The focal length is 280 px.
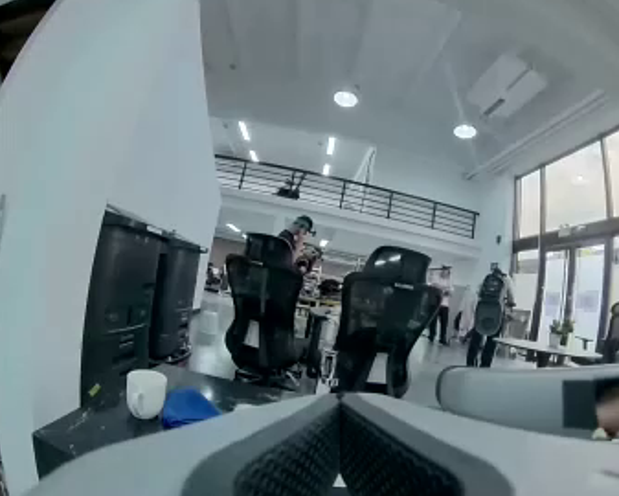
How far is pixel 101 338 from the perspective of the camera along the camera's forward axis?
1.098m

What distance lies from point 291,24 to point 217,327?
5.378 m

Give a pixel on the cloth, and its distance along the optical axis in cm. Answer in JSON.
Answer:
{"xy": [190, 406], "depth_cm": 52.5}

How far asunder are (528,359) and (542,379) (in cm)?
641.3

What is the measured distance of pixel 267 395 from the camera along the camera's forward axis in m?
0.729

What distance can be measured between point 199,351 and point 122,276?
171.3 centimetres

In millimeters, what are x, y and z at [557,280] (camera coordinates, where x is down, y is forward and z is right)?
(578, 4138, 4783)

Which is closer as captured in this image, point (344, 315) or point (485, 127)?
point (344, 315)

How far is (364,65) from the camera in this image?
16.014 ft

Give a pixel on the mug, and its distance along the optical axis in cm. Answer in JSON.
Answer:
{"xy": [147, 392], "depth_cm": 46.6}

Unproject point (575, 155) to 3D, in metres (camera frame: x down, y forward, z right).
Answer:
(-1.997, 4.047, 5.334)

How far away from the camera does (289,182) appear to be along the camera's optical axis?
22.040ft

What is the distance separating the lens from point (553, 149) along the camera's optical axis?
14.700 ft

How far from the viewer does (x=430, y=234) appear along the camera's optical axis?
6.213m

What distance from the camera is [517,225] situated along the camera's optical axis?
5489 millimetres

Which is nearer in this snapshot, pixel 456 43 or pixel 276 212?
pixel 456 43

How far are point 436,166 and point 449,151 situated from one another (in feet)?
1.639

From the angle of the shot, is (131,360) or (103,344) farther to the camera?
(131,360)

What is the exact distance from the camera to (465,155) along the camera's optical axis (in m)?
6.053
